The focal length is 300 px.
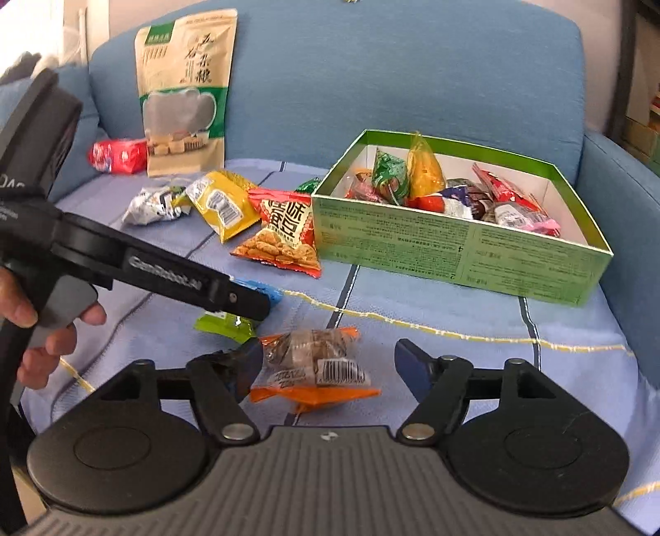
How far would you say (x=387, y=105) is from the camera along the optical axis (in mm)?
376

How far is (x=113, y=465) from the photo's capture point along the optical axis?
0.122 ft

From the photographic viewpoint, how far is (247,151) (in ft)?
1.54

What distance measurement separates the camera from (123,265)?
0.10 meters

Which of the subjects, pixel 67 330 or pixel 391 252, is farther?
pixel 391 252

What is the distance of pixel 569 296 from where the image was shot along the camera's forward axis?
0.21 metres

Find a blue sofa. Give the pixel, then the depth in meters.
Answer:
[392,70], 0.353 meters

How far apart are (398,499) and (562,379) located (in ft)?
0.67

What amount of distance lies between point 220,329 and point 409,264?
0.16 m

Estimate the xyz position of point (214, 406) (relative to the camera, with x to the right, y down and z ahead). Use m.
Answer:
(-0.027, 0.033, 0.065)

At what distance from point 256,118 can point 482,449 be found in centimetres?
49.8

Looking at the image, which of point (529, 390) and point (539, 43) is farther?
point (539, 43)

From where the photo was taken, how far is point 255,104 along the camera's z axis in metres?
0.43

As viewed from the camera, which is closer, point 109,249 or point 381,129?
point 109,249

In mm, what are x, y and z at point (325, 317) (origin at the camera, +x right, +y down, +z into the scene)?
(-3, 37, 231)

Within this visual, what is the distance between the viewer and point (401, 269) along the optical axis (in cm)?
26.6

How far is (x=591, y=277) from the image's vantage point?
19.3cm

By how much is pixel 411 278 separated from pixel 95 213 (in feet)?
1.42

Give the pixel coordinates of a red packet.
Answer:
[118,157]
